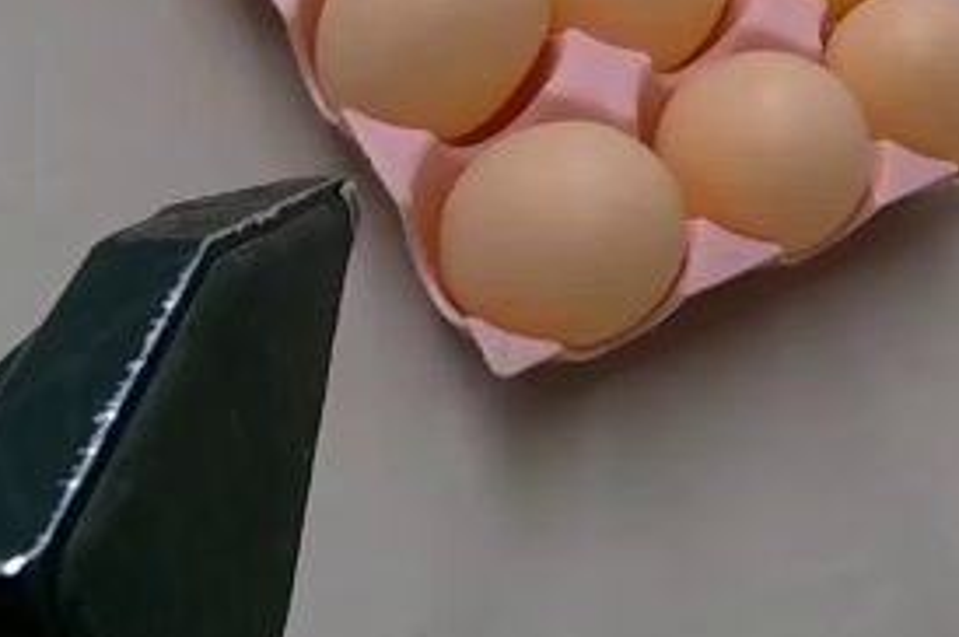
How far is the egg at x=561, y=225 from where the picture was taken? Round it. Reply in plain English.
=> Looking through the camera, the egg at x=561, y=225 is about 23 centimeters away.
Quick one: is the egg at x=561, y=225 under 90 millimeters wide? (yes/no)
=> yes
